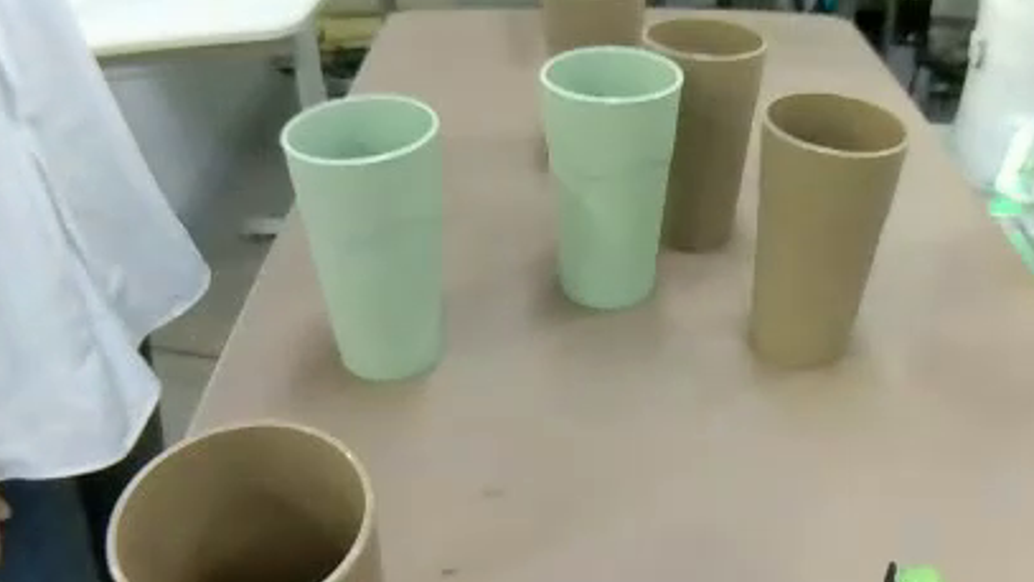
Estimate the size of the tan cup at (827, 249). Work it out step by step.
Physical size ≈ 16.8 cm
Endpoints: (821, 364), (836, 97)
Size in pixels = sqrt((836 - 821)^2 + (364 - 97)^2) = 267 px
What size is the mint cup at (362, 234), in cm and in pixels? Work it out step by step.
Physical size ≈ 17.1 cm
Endpoints: (361, 97), (365, 377)
Size in pixels = sqrt((365 - 361)^2 + (377 - 97)^2) = 280 px
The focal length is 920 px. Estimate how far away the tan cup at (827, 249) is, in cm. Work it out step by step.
Depth = focal length * physical size / size in pixels = 920 * 16.8 / 267 = 57.9 cm
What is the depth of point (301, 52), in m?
1.42
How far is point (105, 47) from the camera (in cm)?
115.7
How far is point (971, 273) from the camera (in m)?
0.66
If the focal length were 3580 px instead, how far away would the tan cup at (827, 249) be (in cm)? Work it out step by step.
Depth = focal length * physical size / size in pixels = 3580 * 16.8 / 267 = 225.3 cm
